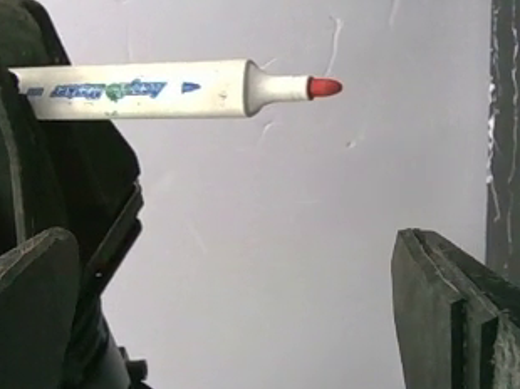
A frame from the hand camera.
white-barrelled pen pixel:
(166,89)
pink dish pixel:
Not in this picture
